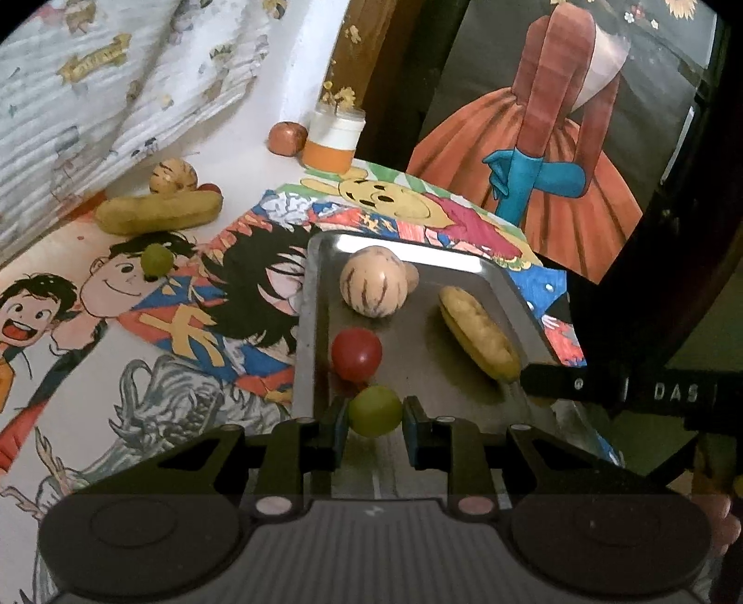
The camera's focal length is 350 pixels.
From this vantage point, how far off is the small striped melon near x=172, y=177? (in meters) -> approx. 0.268 m
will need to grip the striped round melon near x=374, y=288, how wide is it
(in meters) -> approx. 0.050 m
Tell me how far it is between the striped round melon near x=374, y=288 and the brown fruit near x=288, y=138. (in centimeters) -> approx. 38.8 cm
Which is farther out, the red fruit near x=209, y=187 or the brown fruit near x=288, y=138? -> the brown fruit
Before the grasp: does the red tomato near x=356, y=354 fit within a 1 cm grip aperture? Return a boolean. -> false
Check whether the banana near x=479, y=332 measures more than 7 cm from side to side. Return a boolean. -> false
